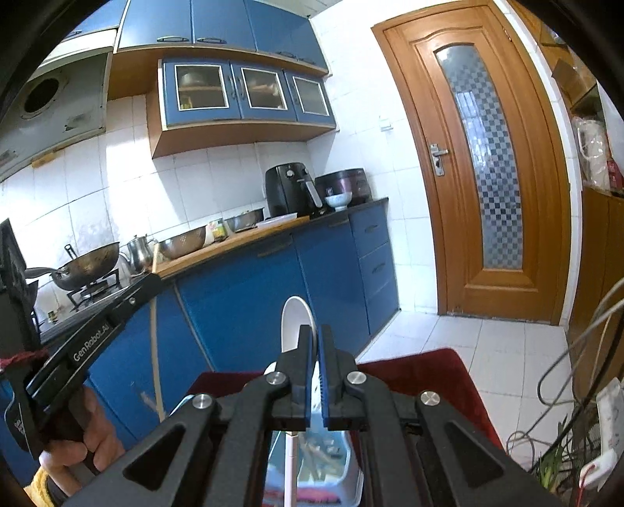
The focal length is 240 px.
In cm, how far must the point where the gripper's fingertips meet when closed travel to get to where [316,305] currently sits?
89.6

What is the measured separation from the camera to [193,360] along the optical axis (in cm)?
63.8

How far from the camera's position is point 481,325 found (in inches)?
45.51

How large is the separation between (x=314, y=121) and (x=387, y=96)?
1.574 feet

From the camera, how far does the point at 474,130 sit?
2.883 ft

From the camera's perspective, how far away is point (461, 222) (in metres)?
1.133

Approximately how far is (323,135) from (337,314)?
4.045 ft

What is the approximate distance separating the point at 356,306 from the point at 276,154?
1.085 m

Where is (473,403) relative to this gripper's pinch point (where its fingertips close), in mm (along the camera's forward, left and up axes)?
(127, -238, -160)

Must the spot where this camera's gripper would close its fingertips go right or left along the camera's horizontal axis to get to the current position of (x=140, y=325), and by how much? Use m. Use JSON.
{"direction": "left", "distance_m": 0.478}

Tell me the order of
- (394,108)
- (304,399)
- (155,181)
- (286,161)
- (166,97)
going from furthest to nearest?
(286,161), (394,108), (155,181), (166,97), (304,399)

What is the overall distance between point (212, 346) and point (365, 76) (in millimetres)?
1664

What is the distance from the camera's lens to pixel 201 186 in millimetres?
1113

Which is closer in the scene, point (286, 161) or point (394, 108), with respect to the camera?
point (394, 108)

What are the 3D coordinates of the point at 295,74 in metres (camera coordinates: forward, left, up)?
(1.110, 0.106, 1.220)

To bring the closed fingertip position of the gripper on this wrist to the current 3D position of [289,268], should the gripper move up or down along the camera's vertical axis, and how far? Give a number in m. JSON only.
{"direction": "up", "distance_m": 0.045}

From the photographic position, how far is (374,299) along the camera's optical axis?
1.364 m

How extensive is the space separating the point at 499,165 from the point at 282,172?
3.737ft

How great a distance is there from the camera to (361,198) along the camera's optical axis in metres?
1.309

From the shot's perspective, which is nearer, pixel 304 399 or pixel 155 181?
pixel 304 399

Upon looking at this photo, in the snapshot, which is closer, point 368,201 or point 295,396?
point 295,396

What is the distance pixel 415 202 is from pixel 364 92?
780 mm

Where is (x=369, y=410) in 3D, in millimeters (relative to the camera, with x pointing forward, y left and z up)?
(63, -17, -42)

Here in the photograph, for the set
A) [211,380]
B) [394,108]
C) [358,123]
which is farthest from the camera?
[358,123]

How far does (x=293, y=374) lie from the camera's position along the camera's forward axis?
0.278ft

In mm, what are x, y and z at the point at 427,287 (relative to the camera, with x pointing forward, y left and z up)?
(1437, -749, -107)

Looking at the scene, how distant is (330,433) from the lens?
19.4cm
